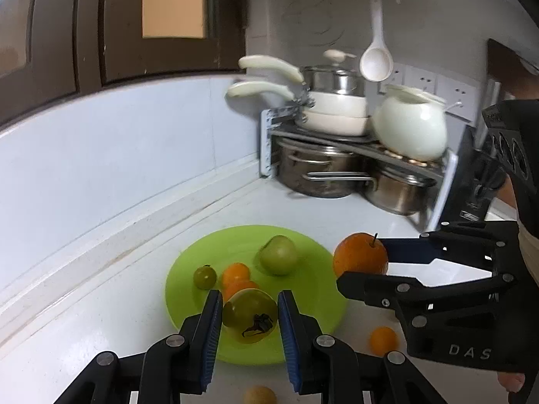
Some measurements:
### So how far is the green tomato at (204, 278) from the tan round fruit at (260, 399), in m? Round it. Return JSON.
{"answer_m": 0.16}

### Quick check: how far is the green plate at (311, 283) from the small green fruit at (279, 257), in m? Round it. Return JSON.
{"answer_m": 0.06}

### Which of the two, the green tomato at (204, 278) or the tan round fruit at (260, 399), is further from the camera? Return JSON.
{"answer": "green tomato"}

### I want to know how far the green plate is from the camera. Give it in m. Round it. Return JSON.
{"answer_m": 0.29}

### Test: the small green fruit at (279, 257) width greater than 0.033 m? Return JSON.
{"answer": true}

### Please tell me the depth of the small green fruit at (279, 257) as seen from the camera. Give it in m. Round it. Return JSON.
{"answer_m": 0.28}

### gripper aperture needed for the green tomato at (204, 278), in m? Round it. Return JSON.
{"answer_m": 0.03}

